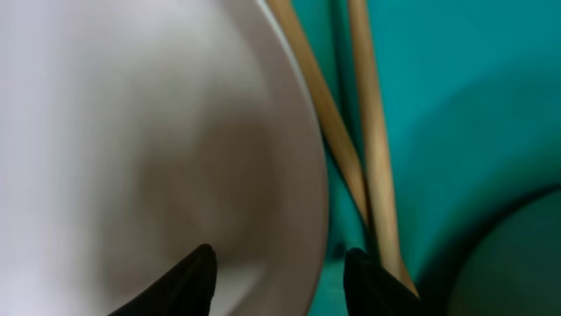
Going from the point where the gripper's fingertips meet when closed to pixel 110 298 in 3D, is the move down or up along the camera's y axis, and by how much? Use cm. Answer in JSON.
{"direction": "down", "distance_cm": 2.0}

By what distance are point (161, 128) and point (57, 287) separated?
0.247 ft

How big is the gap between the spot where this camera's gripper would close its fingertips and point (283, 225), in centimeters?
1.1

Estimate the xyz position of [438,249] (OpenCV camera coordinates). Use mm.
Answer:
(60, 35, 107)

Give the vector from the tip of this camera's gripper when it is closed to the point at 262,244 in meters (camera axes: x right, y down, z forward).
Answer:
(-0.006, -0.003, 0.006)

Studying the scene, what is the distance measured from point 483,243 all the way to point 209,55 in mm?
118

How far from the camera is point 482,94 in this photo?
0.311 feet

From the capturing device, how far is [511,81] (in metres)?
0.094

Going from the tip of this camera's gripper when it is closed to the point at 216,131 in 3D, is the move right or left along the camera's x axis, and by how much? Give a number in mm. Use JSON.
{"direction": "left", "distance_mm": 20}

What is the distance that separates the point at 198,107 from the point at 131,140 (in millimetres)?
26

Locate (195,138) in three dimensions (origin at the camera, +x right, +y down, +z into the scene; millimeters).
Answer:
(-29, -7, 96)

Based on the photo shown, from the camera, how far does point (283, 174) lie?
95 millimetres

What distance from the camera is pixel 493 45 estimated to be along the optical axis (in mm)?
91

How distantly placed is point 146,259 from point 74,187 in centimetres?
3.6

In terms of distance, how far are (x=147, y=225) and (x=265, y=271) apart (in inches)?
1.79

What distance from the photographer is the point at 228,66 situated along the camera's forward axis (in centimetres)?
8.9

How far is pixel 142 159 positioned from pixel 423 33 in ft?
0.334

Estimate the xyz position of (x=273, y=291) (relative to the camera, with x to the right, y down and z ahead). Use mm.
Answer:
(-3, 47, 101)

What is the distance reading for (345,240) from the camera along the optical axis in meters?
0.104

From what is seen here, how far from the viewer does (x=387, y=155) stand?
0.296 ft

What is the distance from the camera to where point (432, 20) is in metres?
0.090

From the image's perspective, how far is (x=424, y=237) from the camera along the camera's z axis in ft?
0.348
